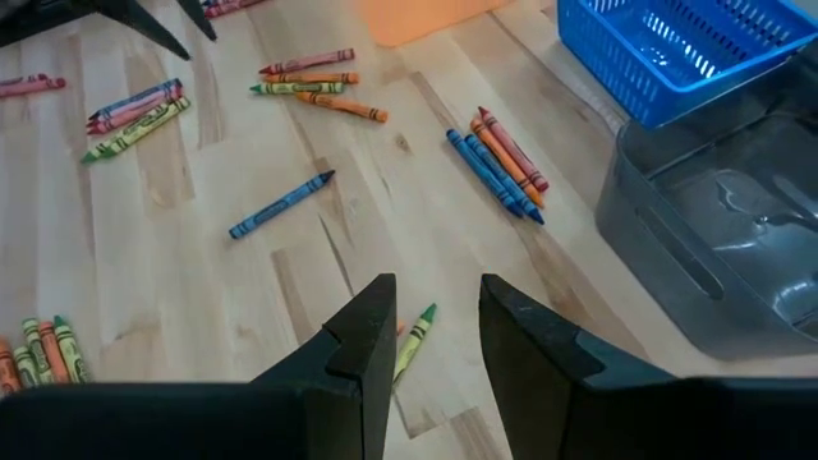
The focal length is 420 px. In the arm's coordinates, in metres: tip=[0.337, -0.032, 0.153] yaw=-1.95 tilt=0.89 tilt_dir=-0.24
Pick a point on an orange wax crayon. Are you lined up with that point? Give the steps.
Orange wax crayon: pixel (483, 134)
Going straight down, the gripper lands at: (471, 391)
Gap right in the image ~ 0.023 m
Gap up in the image ~ 0.185 m
Image right, in the arm's axes = (cos(yaw), sin(yaw)) = (cos(-1.95), sin(-1.95)) = (-0.370, -0.929)
Image up, in the arm's axes = (-sin(yaw), cos(yaw)) = (0.929, -0.370)
Move = gap right * image right + gap up * image up = 0.023 * (-0.370, -0.929) + 0.185 * (0.929, -0.370) = (0.163, -0.090) m
Target = tip + move = (0.337, -0.032) + (0.163, -0.090) = (0.500, -0.122) m
Length of the move = sqrt(0.163**2 + (-0.090)**2) = 0.186 m
Lined up (within 0.02 m)? 0.186 >= 0.02, so no
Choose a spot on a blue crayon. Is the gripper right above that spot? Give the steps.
Blue crayon: pixel (320, 180)
Going straight down, the gripper lands at: (471, 391)
Gap right in the image ~ -0.105 m
Gap up in the image ~ 0.154 m
Image right, in the arm's axes = (cos(yaw), sin(yaw)) = (cos(-1.95), sin(-1.95)) = (-0.370, -0.929)
Image up, in the arm's axes = (-sin(yaw), cos(yaw)) = (0.929, -0.370)
Move = gap right * image right + gap up * image up = -0.105 * (-0.370, -0.929) + 0.154 * (0.929, -0.370) = (0.182, 0.041) m
Target = tip + move = (0.337, -0.032) + (0.182, 0.041) = (0.519, 0.009) m
Length of the move = sqrt(0.182**2 + 0.041**2) = 0.187 m
Lined up (within 0.02 m)? 0.187 >= 0.02, so no
